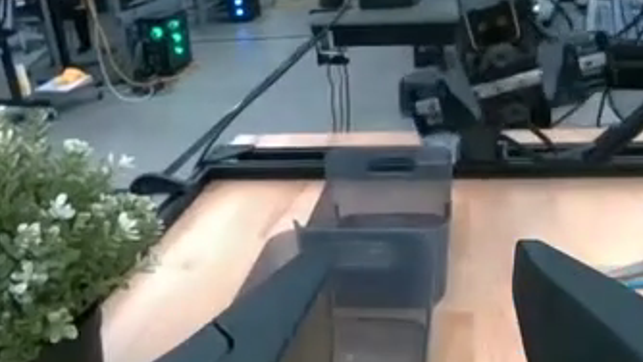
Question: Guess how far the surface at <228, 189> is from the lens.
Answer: Its depth is about 82.8 cm.

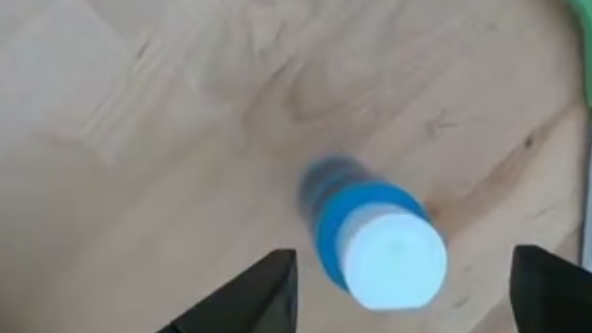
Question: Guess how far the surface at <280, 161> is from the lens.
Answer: Its depth is about 24.3 cm.

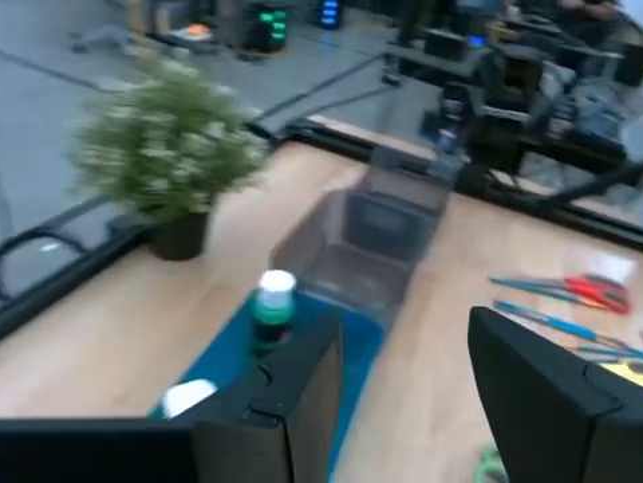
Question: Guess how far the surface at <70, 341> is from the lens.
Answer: Its depth is about 41.4 cm.

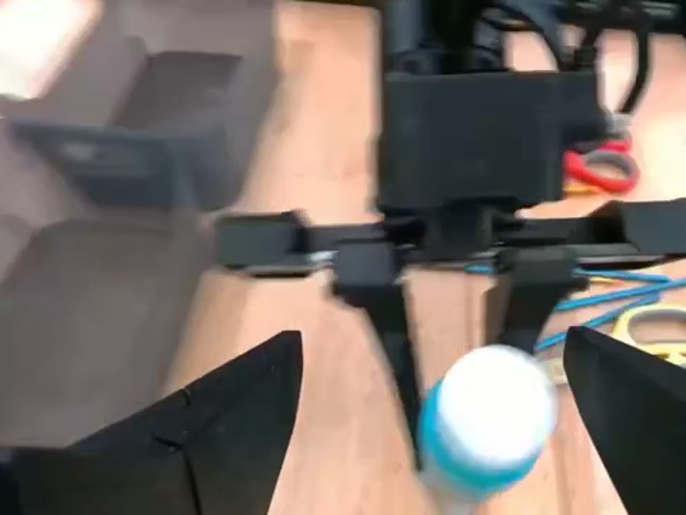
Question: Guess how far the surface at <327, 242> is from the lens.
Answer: Its depth is about 16.9 cm.

